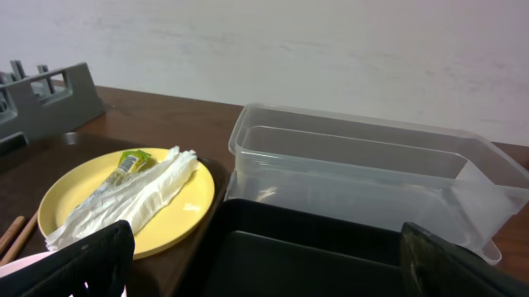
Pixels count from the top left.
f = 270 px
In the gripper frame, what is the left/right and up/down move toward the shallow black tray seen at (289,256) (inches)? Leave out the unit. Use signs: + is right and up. (1.1, -6.1)
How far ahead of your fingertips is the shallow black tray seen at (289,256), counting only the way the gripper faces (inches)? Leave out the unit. 5.6
